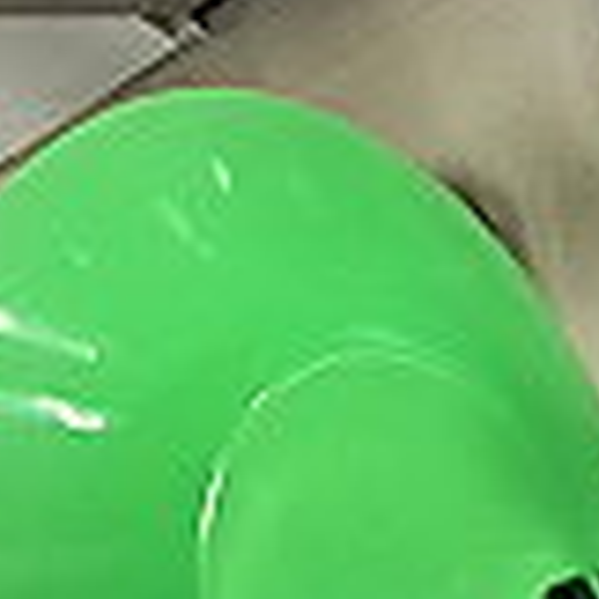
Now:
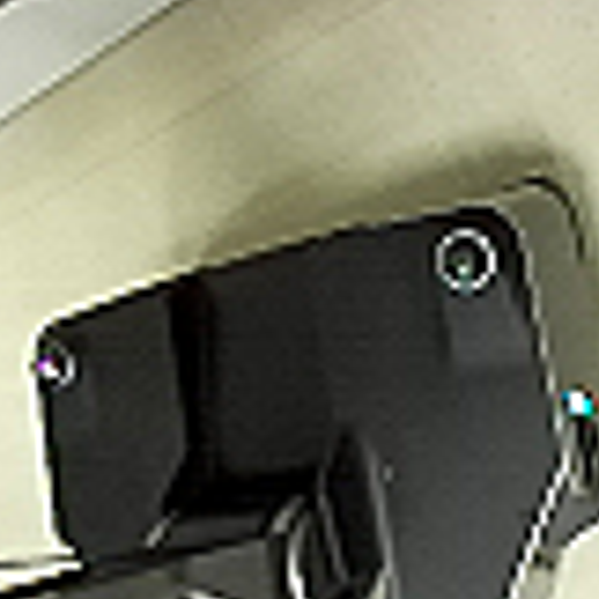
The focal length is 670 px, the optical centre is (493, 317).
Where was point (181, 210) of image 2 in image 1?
hidden
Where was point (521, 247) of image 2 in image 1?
hidden
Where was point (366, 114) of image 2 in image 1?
hidden
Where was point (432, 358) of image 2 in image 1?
hidden
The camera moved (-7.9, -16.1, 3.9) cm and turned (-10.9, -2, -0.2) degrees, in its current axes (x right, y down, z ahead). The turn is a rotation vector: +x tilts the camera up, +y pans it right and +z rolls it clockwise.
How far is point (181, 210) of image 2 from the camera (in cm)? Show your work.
In image 1: hidden, so can't triangulate
Estimated depth ≈ 106.9 cm
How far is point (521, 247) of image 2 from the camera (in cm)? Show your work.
In image 1: hidden, so can't triangulate
Estimated depth ≈ 57.9 cm
